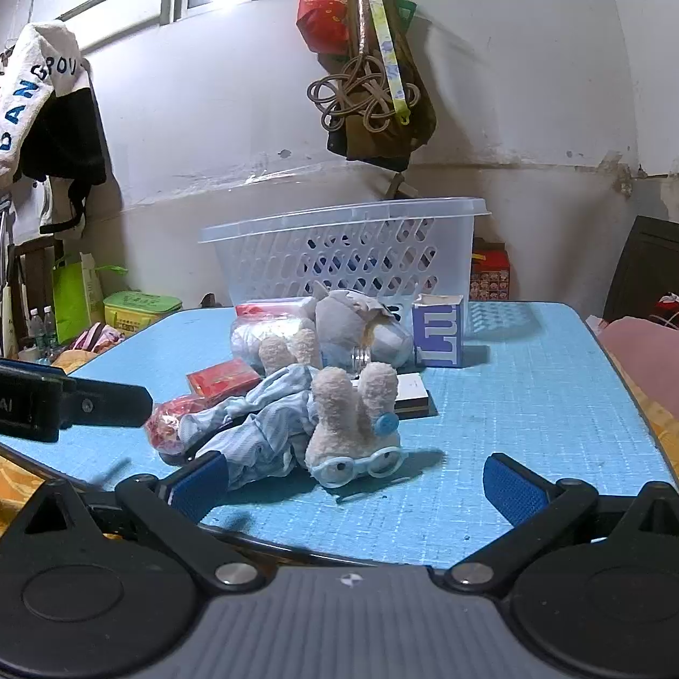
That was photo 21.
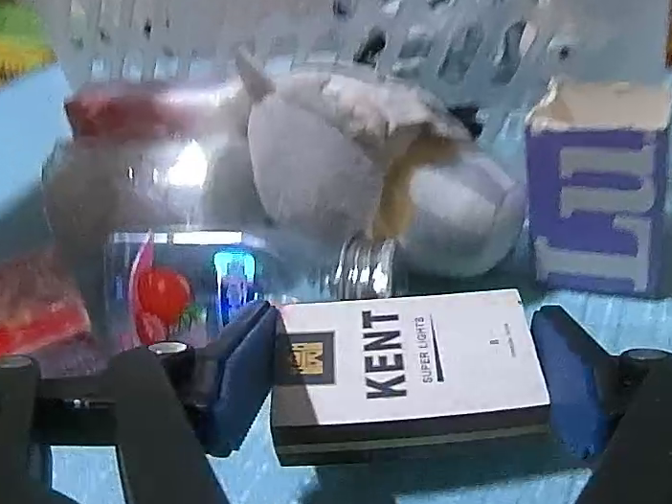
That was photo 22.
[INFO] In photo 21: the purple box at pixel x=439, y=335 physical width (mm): 38
